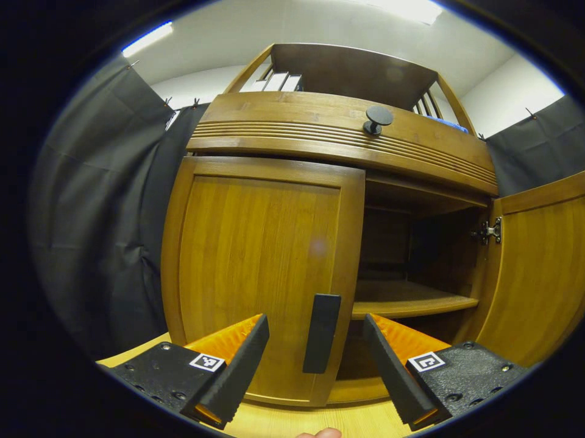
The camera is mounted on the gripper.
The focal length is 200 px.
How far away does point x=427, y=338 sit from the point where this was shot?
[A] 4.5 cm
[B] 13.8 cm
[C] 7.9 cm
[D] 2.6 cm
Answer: C
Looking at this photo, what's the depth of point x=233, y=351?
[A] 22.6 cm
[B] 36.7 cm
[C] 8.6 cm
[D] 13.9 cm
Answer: C
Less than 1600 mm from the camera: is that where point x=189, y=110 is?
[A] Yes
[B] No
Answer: A
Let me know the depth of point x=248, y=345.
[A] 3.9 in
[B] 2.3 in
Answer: A
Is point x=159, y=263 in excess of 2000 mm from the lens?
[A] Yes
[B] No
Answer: B
